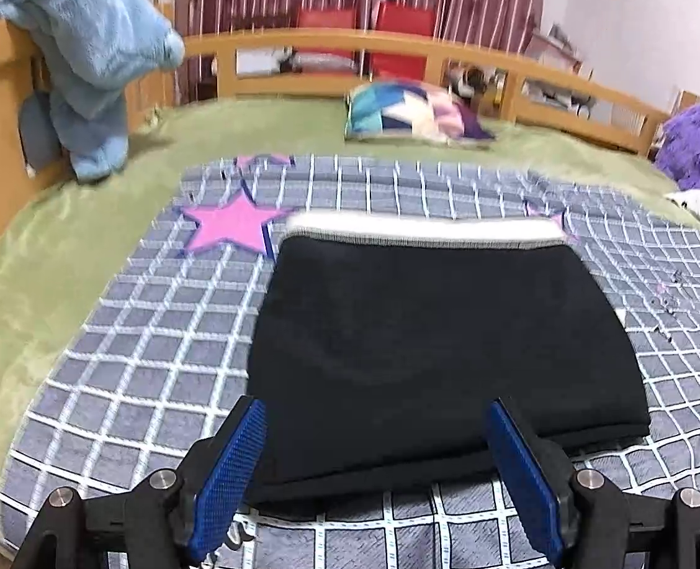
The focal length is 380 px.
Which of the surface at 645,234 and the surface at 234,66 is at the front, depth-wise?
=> The surface at 645,234.
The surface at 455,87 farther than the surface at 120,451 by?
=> Roughly 63.1 inches.
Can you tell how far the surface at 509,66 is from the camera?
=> Roughly 39.8 inches.
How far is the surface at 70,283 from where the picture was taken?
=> Roughly 14.7 inches.
